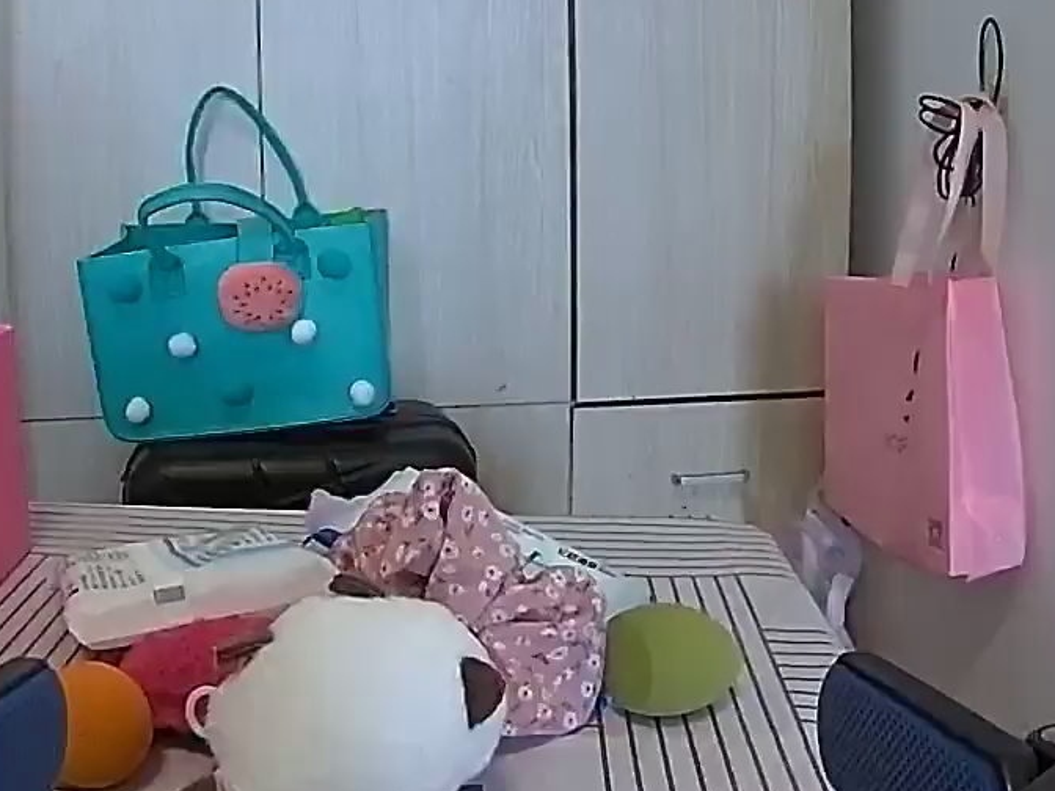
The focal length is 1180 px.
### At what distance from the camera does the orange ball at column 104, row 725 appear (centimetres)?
33.9 centimetres

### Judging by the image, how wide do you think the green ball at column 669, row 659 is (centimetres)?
4.8 centimetres

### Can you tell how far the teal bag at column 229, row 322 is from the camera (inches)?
44.7 inches

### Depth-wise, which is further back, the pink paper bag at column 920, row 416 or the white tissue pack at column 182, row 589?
The pink paper bag

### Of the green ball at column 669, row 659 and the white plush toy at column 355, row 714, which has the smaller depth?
The white plush toy

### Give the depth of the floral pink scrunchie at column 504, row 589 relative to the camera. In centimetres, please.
38.6 centimetres

